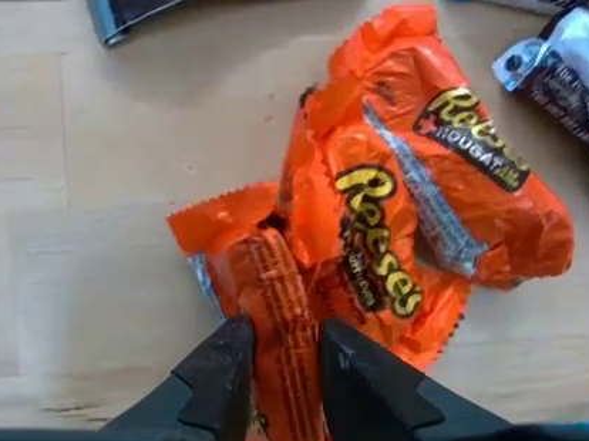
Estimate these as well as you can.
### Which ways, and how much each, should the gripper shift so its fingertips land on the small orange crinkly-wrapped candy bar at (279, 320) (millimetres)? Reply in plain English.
To get to the small orange crinkly-wrapped candy bar at (279, 320): 3 mm to the left, 7 mm up and 4 mm back.

